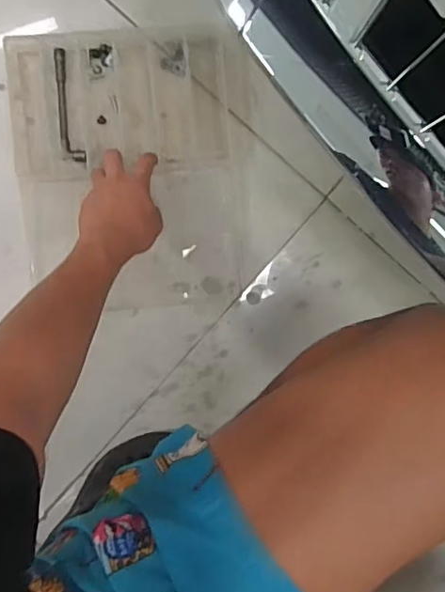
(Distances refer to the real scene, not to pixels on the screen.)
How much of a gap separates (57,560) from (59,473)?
0.30m

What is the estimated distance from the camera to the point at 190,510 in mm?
399

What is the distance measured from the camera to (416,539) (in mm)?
401

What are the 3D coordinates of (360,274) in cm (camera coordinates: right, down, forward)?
(18.7, -2.9, 75.0)

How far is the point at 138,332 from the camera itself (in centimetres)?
74.4

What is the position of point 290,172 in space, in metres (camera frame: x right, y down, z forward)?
(0.091, -0.167, 0.746)

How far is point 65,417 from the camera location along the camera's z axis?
0.72 meters

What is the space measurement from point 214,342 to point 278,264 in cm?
13.7

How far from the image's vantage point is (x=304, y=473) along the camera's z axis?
39.1 centimetres

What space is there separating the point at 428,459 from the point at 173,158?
1.630 ft

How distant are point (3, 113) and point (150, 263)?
276 mm

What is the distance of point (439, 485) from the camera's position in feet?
1.31

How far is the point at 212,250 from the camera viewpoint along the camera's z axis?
2.416 feet

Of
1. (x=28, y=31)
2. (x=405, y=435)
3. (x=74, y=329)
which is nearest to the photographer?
(x=405, y=435)

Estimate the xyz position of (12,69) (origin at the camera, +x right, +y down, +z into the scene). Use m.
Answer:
(-0.268, -0.290, 0.710)

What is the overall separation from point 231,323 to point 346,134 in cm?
29.3

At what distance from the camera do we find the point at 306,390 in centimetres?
41.1

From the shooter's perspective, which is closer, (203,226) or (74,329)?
(74,329)

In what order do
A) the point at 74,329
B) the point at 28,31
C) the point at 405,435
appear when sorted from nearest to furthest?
the point at 405,435
the point at 74,329
the point at 28,31

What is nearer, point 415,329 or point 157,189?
point 415,329

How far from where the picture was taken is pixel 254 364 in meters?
0.76
